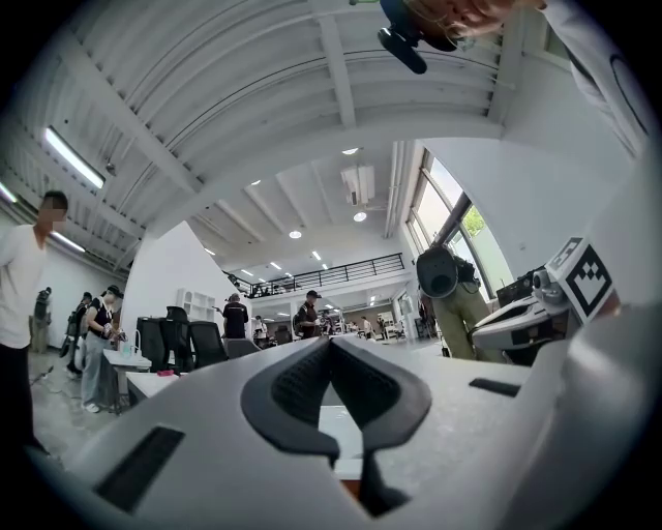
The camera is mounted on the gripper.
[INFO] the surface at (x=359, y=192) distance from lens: 17.0 ft
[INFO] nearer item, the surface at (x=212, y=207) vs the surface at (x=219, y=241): The surface at (x=212, y=207)
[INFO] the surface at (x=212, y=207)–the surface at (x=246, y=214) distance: 5.1 ft
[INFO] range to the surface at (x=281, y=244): 26.4 ft
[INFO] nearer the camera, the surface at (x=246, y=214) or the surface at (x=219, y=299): The surface at (x=219, y=299)
